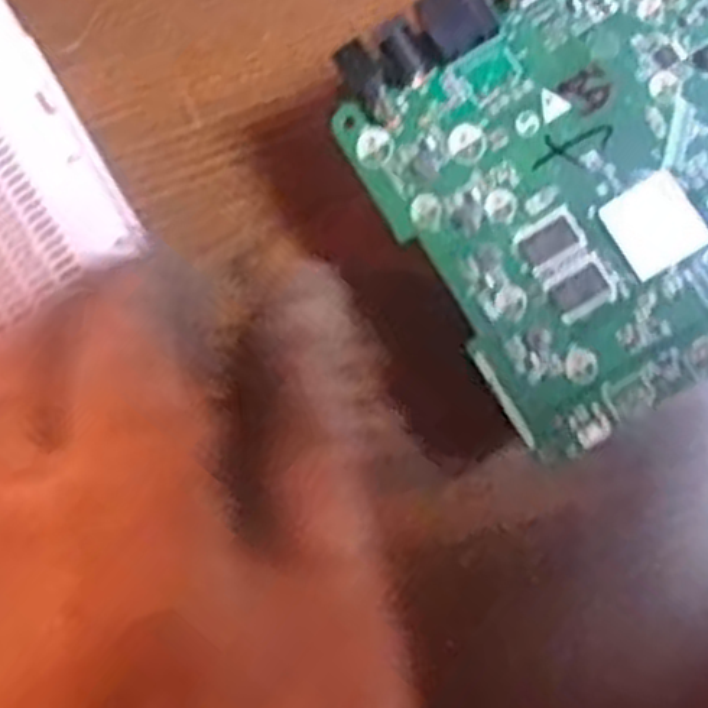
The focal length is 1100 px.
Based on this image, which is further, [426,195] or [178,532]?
[426,195]

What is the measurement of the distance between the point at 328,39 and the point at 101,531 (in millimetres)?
197

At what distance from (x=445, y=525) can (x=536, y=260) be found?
0.082 metres

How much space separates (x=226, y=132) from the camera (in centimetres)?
32.3

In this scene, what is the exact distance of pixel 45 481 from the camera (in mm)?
182

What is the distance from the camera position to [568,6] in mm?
258

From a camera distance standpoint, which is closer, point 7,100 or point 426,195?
point 426,195

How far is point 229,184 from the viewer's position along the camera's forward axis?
321 mm

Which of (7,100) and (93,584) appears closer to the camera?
(93,584)

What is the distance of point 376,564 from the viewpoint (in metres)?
0.211

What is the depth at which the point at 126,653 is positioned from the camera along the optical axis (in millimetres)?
174

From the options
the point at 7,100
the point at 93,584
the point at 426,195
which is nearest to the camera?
the point at 93,584

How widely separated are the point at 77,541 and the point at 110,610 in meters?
0.012

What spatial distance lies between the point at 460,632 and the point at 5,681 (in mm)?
151

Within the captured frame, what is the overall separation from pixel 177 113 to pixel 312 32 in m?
0.049

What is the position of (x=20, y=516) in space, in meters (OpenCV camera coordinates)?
(-0.053, 0.025, 0.181)

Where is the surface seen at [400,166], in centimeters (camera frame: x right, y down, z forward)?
(1.2, -4.6, 26.5)

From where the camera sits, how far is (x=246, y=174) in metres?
0.322

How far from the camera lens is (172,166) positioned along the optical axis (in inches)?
12.69

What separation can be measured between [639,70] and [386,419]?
4.64 inches

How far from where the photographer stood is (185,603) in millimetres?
176

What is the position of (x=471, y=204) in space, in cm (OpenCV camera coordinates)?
(2.9, -3.6, 26.3)

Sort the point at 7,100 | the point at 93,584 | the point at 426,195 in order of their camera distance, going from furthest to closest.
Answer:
the point at 7,100
the point at 426,195
the point at 93,584
